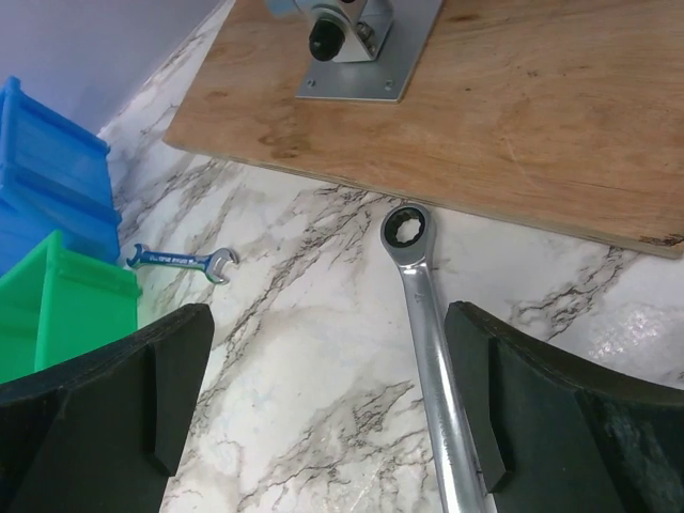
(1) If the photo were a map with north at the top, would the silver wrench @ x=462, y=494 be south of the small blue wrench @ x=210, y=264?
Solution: Yes
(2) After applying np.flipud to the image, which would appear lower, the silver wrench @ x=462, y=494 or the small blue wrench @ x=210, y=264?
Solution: The small blue wrench
